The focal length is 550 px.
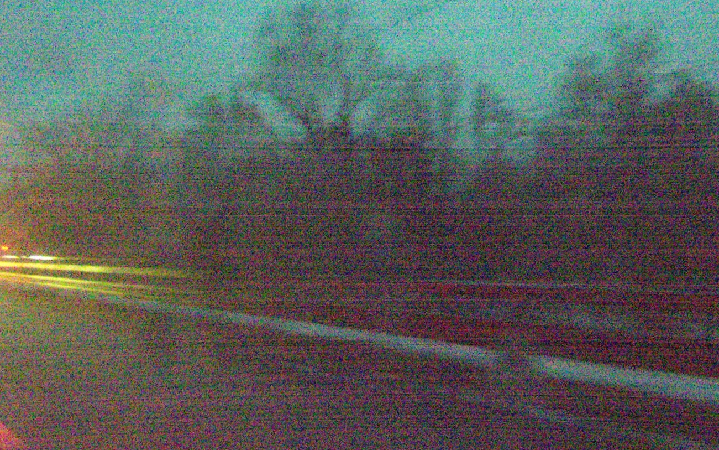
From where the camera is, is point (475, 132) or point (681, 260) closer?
point (681, 260)

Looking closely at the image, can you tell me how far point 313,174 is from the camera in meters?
43.6

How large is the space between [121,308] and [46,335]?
4.05 m

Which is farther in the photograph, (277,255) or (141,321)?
(277,255)

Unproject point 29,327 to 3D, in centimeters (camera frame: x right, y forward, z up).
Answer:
(-660, 1190, -203)

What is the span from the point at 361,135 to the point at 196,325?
1423 inches

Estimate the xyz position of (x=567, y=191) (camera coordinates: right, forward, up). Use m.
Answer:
(9.39, 24.02, 1.50)

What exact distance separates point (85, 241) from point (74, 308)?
64.2 meters

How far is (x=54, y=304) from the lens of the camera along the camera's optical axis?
16.3 m

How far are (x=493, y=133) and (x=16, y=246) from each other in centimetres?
3721

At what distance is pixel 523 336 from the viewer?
59.0ft

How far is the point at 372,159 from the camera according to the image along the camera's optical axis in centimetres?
4253

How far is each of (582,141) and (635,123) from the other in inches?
294

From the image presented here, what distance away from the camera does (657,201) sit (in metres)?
32.7

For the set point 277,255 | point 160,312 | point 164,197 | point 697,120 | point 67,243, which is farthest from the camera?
point 67,243

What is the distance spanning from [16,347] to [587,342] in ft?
50.4

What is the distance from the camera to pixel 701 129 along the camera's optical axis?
3982cm

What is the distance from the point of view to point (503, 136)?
4912cm

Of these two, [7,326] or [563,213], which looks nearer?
[7,326]

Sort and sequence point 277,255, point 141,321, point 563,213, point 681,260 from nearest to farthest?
point 141,321, point 681,260, point 563,213, point 277,255

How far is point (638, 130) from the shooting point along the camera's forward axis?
33007 mm

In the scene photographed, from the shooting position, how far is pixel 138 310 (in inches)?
577

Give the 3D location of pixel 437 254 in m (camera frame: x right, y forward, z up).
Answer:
(6.70, 45.97, -2.38)
